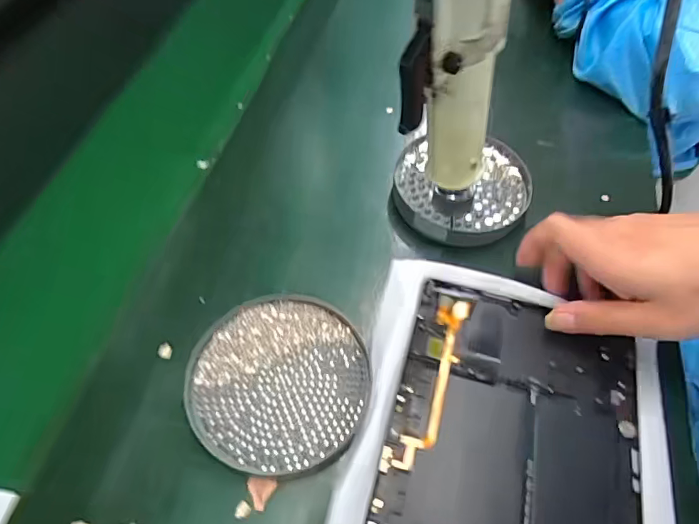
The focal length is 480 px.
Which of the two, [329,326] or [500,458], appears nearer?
[500,458]

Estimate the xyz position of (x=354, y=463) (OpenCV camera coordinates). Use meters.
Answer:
(0.004, 0.122, 0.292)

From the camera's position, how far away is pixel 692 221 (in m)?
0.28

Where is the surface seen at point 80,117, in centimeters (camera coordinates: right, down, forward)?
(-37.4, -20.2, 70.0)

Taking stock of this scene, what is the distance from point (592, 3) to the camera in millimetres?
492

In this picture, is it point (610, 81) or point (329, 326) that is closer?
point (329, 326)

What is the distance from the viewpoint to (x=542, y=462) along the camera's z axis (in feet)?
0.96

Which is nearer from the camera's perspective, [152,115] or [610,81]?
[610,81]

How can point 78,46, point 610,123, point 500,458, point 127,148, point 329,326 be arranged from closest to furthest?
1. point 500,458
2. point 329,326
3. point 610,123
4. point 127,148
5. point 78,46

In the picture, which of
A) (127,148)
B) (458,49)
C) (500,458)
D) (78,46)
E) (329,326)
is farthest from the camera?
(78,46)

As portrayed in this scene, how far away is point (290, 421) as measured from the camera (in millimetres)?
304

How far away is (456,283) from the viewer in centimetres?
36.2

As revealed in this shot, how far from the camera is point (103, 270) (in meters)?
0.49

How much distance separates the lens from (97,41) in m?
0.70

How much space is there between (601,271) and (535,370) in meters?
0.08

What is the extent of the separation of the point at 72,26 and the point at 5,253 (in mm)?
382

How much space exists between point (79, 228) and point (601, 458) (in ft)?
1.62

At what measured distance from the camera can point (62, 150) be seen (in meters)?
0.70

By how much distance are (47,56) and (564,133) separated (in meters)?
0.65

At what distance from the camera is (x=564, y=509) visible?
27.7cm

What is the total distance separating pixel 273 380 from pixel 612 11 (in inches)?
19.12

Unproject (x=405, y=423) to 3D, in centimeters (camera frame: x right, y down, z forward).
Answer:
(3.7, 10.3, 30.6)

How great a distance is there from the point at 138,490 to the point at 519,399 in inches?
9.44
